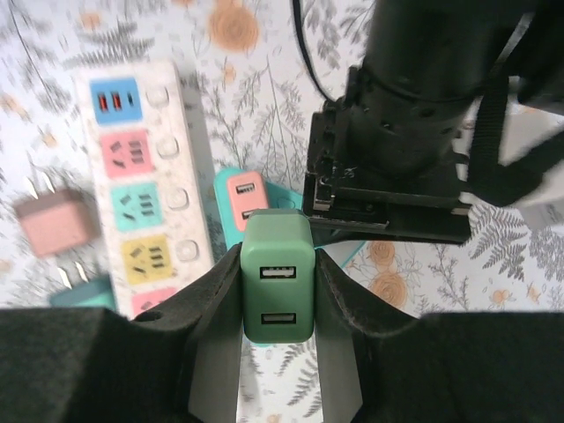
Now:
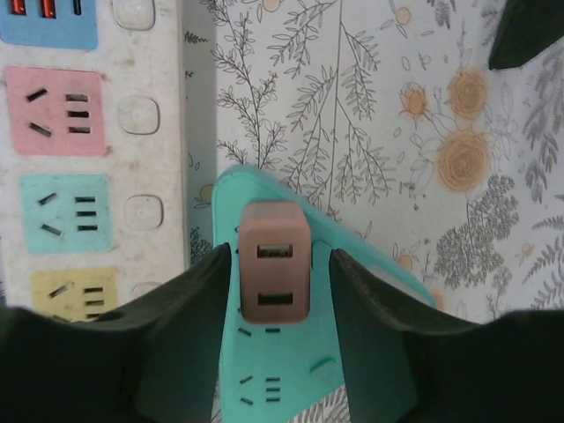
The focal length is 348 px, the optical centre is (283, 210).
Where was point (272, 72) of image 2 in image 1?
[237, 115]
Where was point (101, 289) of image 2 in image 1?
[159, 248]
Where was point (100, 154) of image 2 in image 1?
[149, 171]
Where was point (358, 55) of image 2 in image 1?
[287, 94]
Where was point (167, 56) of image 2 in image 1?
[177, 115]
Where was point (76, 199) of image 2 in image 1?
[139, 197]
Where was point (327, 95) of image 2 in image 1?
[273, 121]
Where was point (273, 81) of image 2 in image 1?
[239, 119]
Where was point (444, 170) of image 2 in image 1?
hidden
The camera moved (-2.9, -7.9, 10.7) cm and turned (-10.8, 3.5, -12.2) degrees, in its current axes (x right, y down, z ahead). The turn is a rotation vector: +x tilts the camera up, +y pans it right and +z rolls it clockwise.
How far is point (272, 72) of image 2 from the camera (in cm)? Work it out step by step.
In image 1: (237, 115)
Lens distortion: small
Without the rotation = (237, 115) rotated by (10.8, -3.5, 12.2) degrees = (241, 28)
Disparity in y = 28 − 72 = -44 px
Pixels from centre = 28 − 210 = -182 px
Depth = (focal length × move down − pixels from centre × move ahead) / disparity = (348 × (-7.9) − (-182) × 10.7) / (-44) = (-2749.2 − (-1947.4)) / (-44) = -801.8 / (-44) = 18.2 cm
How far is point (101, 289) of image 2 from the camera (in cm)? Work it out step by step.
In image 1: (159, 248)
Lens distortion: small
Without the rotation = (159, 248) rotated by (10.8, -3.5, 12.2) degrees = (136, 153)
Disparity in y = 153 − 289 = -136 px
Pixels from centre = 153 − 210 = -57 px
Depth = (focal length × move down − pixels from centre × move ahead) / disparity = (348 × (-7.9) − (-57) × 10.7) / (-136) = (-2749.2 − (-609.9)) / (-136) = -2139.3 / (-136) = 15.7 cm
